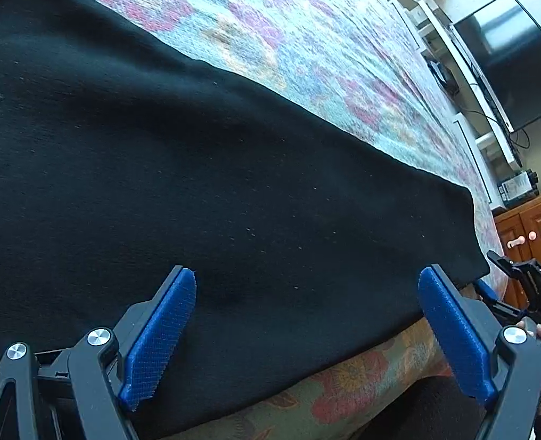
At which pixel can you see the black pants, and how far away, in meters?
(104, 156), 0.135 meters

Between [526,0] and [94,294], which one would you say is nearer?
[94,294]

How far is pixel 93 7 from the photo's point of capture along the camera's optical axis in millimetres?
140

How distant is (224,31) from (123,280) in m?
0.22

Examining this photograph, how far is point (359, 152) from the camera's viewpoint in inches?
10.32

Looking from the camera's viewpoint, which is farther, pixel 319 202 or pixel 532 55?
pixel 532 55

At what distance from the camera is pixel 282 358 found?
154mm

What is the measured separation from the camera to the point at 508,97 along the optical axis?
1354mm

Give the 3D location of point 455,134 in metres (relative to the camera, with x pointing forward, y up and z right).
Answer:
(0.678, 0.198, 0.442)

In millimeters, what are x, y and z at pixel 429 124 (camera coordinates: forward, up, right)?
(549, 178, 301)

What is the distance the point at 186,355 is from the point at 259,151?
0.401ft

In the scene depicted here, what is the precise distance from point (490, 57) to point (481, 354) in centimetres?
206.5

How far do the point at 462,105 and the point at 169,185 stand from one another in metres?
1.93

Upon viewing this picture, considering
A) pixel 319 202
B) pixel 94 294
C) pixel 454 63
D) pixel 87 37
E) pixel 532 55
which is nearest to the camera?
pixel 94 294

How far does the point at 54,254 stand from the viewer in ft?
0.36

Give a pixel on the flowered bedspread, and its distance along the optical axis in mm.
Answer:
(252, 2), 293 mm

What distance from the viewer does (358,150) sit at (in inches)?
10.28

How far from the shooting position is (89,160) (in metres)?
0.13

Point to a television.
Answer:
(514, 59)

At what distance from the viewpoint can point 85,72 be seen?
0.13m
